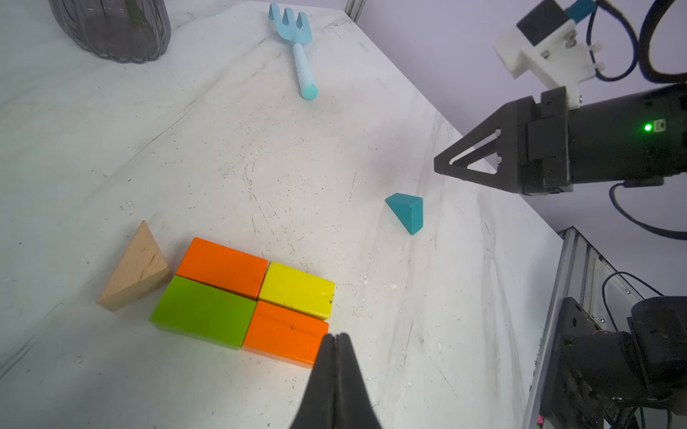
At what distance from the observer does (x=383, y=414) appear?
20.7 centimetres

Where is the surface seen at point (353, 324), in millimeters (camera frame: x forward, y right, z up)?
(236, 15, -103)

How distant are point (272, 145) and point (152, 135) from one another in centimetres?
12.3

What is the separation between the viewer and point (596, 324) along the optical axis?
1.239 ft

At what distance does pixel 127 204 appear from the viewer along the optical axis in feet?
0.685

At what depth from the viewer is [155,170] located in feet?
0.764

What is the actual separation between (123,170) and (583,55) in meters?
0.405

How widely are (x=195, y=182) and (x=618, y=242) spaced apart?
75.5 centimetres

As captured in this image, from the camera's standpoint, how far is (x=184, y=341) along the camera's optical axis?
0.179 metres

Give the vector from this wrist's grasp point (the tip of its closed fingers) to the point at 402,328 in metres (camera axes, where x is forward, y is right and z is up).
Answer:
(0.158, 0.067, -0.065)

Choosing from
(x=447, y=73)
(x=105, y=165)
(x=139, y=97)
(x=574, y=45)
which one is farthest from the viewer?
(x=447, y=73)

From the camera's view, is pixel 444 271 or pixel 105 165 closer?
pixel 105 165

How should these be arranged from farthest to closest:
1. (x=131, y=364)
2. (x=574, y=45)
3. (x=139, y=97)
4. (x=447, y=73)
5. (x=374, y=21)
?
(x=374, y=21) > (x=447, y=73) > (x=139, y=97) > (x=574, y=45) > (x=131, y=364)

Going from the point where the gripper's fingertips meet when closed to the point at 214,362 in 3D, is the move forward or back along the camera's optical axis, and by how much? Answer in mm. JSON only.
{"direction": "forward", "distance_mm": 85}

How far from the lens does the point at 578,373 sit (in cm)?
29.0

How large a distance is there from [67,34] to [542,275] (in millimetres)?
700

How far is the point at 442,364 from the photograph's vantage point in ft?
0.825

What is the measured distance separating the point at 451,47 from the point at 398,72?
12.3 cm

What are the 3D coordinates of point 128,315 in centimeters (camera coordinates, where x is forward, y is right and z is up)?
(17.4, -15.1, -7.0)

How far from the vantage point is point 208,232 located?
0.224 meters

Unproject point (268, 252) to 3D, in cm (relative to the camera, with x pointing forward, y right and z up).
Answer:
(23.7, -6.7, -3.8)

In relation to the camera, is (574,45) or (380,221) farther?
(380,221)

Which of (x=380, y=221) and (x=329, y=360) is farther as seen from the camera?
(x=380, y=221)

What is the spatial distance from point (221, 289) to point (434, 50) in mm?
647

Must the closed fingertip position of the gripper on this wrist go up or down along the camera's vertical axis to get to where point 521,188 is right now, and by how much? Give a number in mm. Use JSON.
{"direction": "up", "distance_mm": 67}

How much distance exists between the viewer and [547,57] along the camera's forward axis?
0.204m

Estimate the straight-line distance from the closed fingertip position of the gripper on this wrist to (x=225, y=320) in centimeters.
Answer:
11.1
